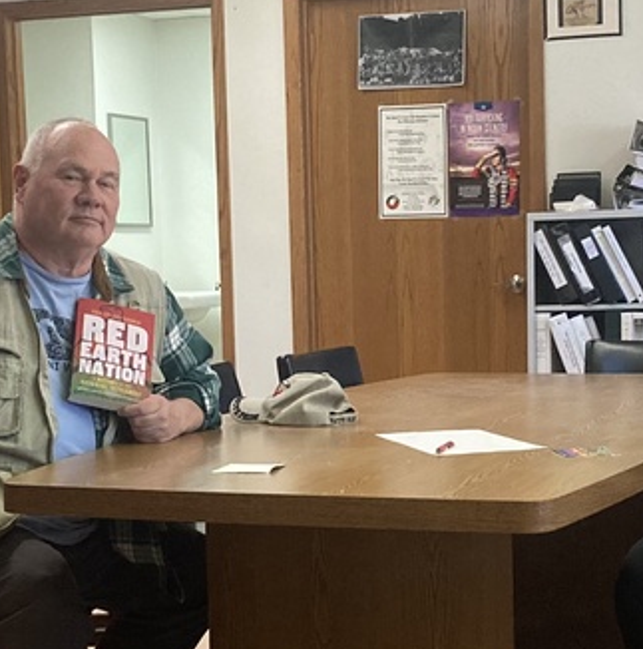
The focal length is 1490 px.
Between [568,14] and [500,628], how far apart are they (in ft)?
11.7

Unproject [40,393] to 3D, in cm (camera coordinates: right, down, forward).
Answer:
(-49, 12, 266)

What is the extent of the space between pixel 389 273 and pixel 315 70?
854 millimetres

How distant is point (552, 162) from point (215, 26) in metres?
1.49

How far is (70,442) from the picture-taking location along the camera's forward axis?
106 inches

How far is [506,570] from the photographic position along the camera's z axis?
229 centimetres

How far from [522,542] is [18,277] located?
1388 millimetres

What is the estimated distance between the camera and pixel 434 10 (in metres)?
5.69

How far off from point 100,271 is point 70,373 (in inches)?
9.4

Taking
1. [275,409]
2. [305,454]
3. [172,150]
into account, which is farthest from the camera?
[172,150]

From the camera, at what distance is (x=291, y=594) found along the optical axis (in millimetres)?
2423

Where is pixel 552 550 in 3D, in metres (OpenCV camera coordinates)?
(0.55, 0.54, 3.50)

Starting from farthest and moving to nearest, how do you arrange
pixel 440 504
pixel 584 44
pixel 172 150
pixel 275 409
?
pixel 172 150, pixel 584 44, pixel 275 409, pixel 440 504

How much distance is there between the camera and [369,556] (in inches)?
93.2

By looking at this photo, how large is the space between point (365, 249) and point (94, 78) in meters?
1.90

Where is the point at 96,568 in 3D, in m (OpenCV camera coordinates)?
(-0.40, 0.43, 2.65)

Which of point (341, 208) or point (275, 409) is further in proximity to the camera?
point (341, 208)

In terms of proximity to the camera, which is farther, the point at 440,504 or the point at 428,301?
the point at 428,301

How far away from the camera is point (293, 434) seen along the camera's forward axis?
275 centimetres

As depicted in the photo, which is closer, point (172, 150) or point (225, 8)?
point (225, 8)

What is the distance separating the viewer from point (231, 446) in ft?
8.52

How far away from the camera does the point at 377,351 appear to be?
5.84m

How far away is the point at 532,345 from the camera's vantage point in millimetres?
5291
